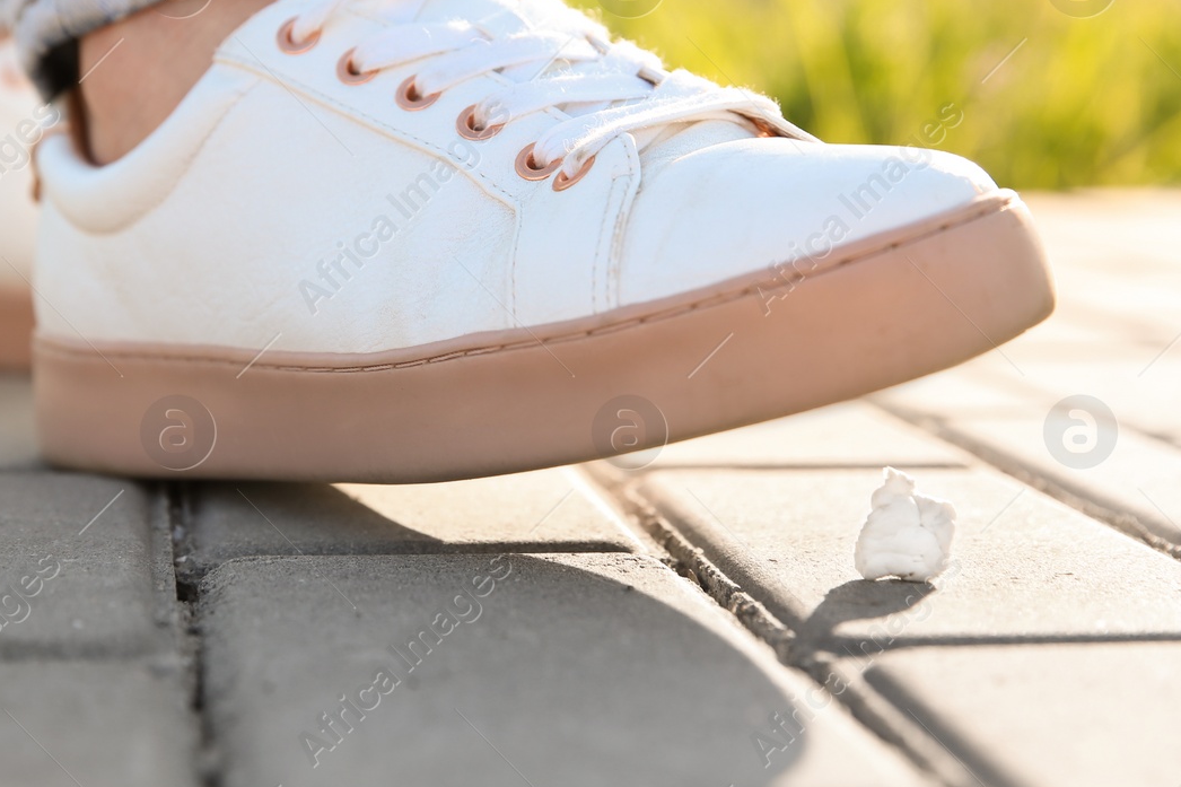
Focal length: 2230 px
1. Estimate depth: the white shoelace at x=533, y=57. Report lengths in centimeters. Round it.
About 59 cm.
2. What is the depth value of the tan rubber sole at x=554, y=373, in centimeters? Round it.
About 54 cm.
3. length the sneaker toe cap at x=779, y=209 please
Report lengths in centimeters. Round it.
About 9 cm.
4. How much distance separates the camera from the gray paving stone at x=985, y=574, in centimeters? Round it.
About 53 cm.
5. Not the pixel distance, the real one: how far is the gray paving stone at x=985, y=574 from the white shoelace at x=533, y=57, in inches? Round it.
About 7 in.
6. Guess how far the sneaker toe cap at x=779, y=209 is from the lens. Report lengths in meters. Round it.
About 0.53 m.
